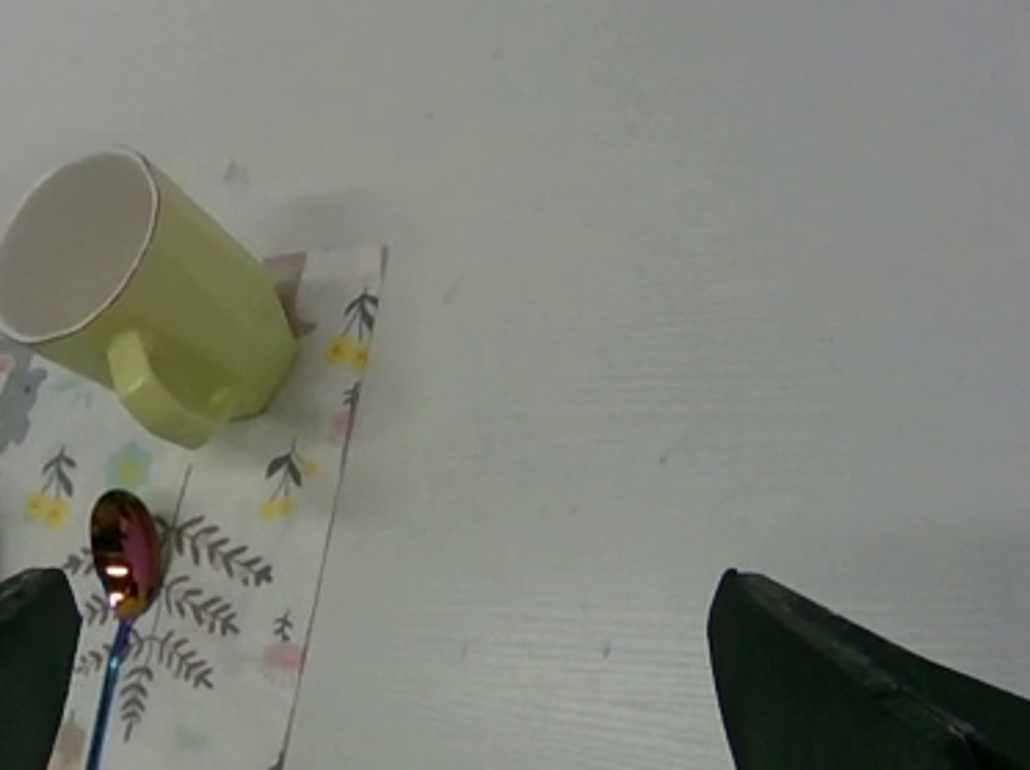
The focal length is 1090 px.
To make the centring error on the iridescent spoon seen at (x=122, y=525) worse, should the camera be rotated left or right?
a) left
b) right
b)

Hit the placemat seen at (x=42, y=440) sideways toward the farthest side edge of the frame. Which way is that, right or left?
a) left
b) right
b)

